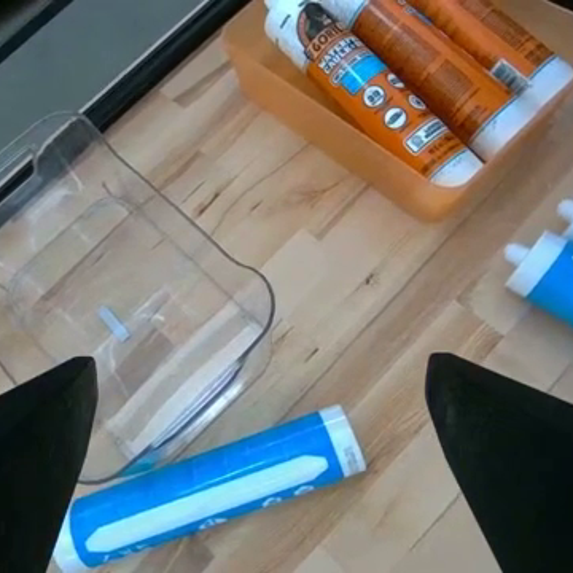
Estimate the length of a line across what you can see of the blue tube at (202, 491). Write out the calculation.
Actual size ~ 4.5 cm
Endpoints: (190, 459), (214, 524)
Size in pixels = sqrt((214 - 190)**2 + (524 - 459)**2) = 69 px
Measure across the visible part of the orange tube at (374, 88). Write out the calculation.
Actual size ~ 4.4 cm
Endpoints: (349, 114), (389, 74)
Size in pixels = sqrt((389 - 349)**2 + (114 - 74)**2) = 57 px
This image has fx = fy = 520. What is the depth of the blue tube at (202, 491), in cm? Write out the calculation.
Distance = focal length * actual size / size in pixels = 520 * 4.5 / 69 = 33.9 cm
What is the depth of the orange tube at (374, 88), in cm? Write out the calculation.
Distance = focal length * actual size / size in pixels = 520 * 4.4 / 57 = 40.1 cm
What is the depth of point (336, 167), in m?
0.463
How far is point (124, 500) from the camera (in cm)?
34.8
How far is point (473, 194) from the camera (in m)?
0.426
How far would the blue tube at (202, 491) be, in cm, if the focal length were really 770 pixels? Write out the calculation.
Distance = focal length * actual size / size in pixels = 770 * 4.5 / 69 = 50.2 cm
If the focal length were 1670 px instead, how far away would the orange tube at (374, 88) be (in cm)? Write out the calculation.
Distance = focal length * actual size / size in pixels = 1670 * 4.4 / 57 = 128.9 cm
